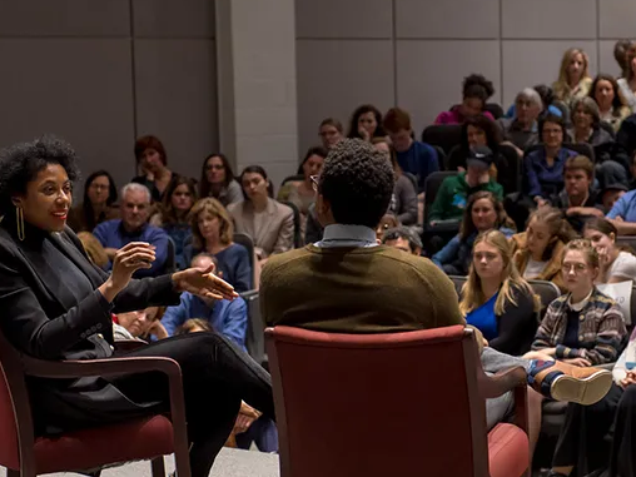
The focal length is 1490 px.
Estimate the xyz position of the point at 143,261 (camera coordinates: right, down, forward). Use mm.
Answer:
(-456, 59, 3948)

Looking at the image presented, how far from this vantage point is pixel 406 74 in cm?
1238

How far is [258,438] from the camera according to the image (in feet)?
21.4

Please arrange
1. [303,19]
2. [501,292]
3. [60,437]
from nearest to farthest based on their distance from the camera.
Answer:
1. [60,437]
2. [501,292]
3. [303,19]

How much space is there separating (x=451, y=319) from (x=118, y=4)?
7.76m

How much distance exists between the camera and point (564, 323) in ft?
20.1

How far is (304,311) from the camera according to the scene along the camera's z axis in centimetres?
356

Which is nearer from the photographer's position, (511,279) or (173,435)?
(173,435)

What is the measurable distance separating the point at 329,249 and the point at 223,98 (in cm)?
771

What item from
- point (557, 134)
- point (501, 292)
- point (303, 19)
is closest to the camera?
point (501, 292)

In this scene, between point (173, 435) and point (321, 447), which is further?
point (173, 435)

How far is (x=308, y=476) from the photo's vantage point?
3.59m

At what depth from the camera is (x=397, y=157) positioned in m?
10.5

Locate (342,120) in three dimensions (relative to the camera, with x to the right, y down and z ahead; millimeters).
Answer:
(195, -935, 11906)

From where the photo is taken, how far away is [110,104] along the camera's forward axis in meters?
10.9

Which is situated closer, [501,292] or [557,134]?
[501,292]

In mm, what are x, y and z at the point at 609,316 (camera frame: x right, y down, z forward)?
(1195, 319, 6077)

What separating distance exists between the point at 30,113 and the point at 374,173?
23.8 feet

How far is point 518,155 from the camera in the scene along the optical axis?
31.4 ft

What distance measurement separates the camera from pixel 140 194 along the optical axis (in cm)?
870

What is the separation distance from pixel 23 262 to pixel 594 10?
1015cm

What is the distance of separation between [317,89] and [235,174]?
1127 mm

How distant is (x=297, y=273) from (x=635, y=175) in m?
5.56
